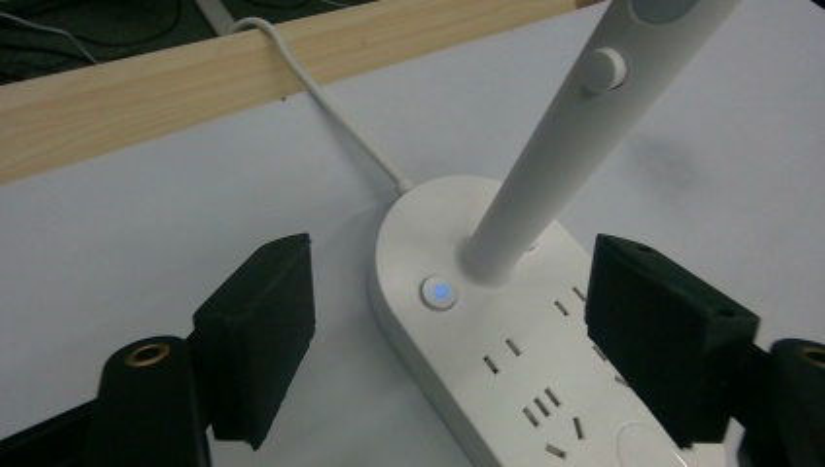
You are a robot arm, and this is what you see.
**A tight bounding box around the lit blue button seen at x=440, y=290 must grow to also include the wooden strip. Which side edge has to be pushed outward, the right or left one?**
left

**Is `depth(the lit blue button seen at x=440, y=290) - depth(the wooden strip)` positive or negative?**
negative

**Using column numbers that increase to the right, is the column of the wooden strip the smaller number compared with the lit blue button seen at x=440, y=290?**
yes

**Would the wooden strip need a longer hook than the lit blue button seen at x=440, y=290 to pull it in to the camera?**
yes

